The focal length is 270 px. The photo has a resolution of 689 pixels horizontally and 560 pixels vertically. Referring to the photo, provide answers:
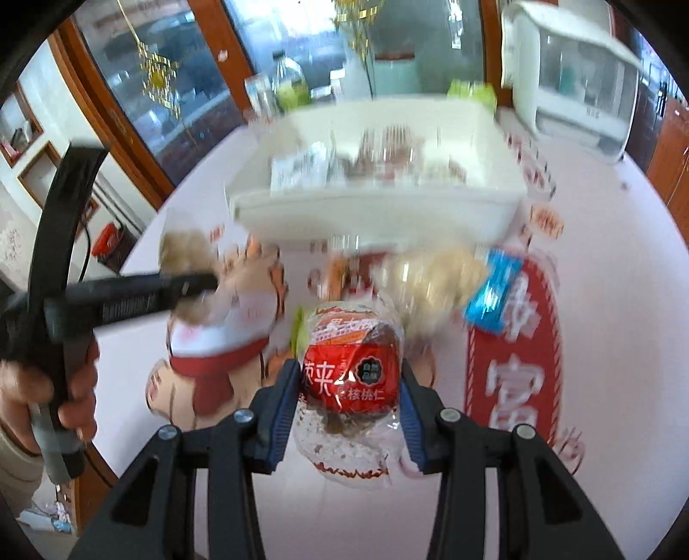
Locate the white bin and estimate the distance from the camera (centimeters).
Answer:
(365, 210), 23.3 centimeters

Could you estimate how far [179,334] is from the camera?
11.27 inches

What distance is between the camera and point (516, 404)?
0.561ft

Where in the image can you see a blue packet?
(494, 293)

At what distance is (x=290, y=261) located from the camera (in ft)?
0.986

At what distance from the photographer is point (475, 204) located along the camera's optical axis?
19.4 centimetres

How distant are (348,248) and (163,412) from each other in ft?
0.962

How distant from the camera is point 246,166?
293 millimetres

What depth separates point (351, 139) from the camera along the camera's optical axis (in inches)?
15.44

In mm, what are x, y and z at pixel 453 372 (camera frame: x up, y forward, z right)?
(-63, 200, 90)

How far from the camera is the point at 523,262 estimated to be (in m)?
0.233

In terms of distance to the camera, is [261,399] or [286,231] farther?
[286,231]

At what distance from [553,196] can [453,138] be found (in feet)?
0.598

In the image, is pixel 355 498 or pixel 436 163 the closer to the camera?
pixel 355 498

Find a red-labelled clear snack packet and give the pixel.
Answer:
(349, 370)

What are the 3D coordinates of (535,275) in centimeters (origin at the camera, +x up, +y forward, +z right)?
(2.1, 22.1, 19.8)

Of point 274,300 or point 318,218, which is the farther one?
point 274,300

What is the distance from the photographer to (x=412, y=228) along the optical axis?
0.241m

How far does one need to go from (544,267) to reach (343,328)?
246mm

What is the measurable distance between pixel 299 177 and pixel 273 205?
0.076 metres
